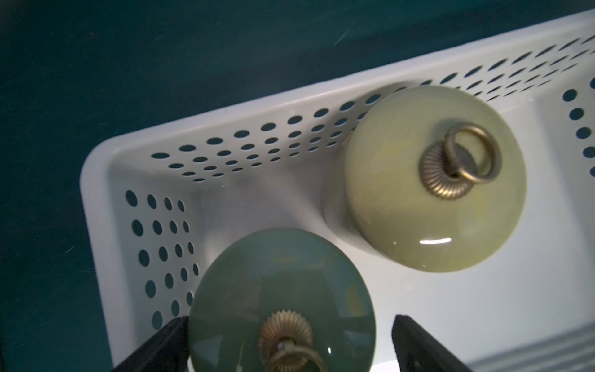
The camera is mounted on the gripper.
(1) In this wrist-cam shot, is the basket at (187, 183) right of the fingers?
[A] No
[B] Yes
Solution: [A]
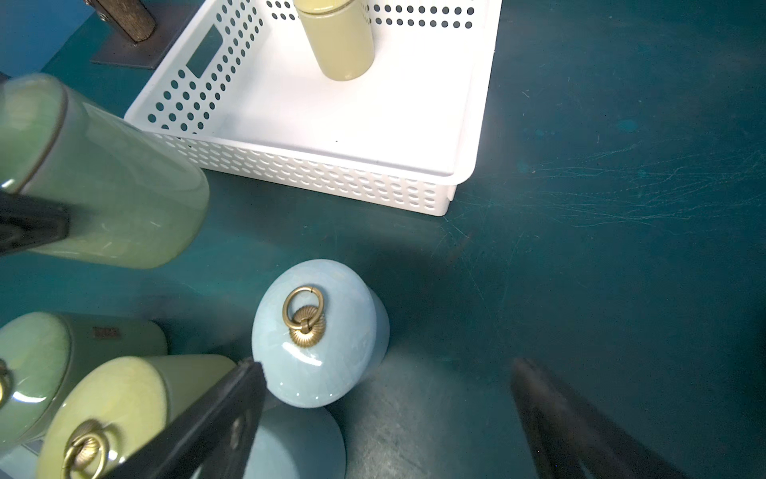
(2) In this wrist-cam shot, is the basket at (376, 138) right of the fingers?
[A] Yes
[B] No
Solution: [B]
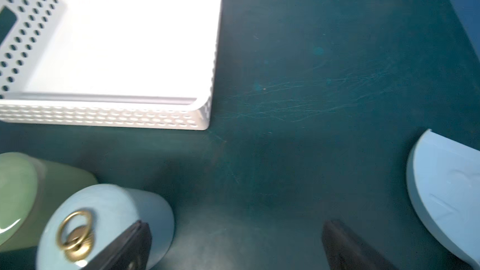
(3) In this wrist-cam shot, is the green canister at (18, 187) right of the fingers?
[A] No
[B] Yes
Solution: [A]
